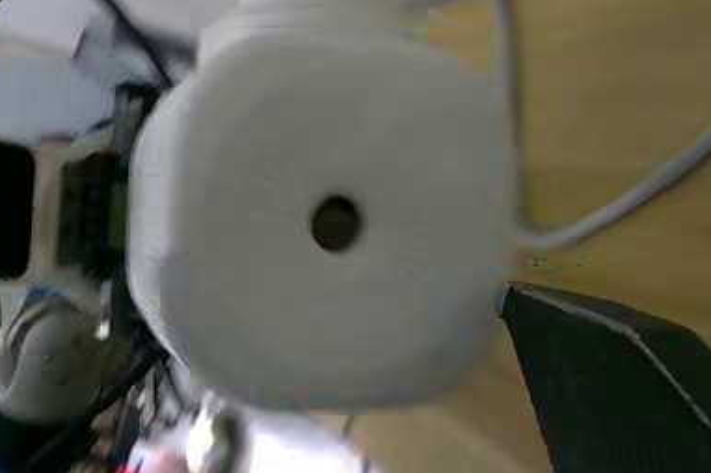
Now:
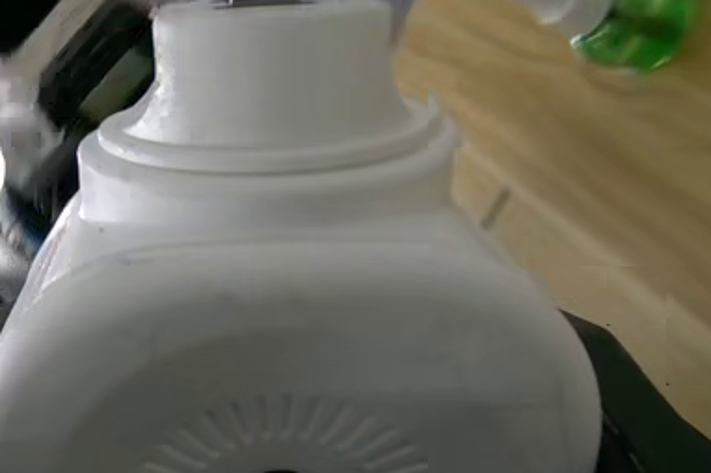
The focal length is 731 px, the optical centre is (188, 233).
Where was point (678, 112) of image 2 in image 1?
hidden
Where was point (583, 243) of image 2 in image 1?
[430, 416]
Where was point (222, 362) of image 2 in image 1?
moved
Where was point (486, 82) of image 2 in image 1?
hidden
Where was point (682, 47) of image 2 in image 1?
hidden
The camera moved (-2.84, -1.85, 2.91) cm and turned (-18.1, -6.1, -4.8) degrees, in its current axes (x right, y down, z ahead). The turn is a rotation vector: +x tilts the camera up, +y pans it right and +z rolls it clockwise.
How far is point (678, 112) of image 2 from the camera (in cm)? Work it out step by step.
In image 1: hidden, so can't triangulate
Estimated depth: about 32.5 cm
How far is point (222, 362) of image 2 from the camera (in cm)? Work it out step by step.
In image 1: it moved, so can't triangulate
Estimated depth: about 6.1 cm
